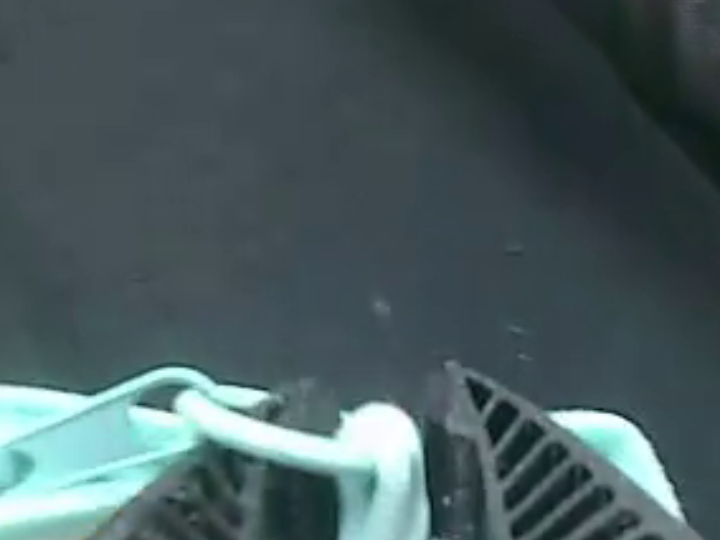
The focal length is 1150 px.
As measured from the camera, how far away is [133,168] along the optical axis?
439mm

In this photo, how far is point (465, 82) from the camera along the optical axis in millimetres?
518

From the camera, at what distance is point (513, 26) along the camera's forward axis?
0.552 metres

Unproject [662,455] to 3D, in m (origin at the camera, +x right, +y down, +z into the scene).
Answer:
(0.114, 0.070, 0.426)

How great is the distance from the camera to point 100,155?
0.438 m

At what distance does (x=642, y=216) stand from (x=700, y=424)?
10.3cm

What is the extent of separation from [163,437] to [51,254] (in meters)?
0.276

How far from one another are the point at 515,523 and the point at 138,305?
1.023ft

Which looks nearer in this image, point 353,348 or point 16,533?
point 16,533

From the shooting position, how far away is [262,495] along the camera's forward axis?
11.5cm

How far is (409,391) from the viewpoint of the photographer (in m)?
0.414

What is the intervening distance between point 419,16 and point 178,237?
7.06 inches

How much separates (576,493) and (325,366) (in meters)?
0.304

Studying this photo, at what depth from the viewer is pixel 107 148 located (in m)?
0.440

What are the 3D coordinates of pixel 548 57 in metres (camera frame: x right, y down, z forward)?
(0.091, -0.103, 0.546)

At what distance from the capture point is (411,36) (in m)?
0.527

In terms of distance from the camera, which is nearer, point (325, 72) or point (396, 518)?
point (396, 518)

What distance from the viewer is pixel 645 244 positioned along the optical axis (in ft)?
1.601

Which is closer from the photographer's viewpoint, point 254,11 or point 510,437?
point 510,437

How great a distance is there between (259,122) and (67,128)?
0.241 feet

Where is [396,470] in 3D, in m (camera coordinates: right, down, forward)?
(0.004, 0.021, 0.122)
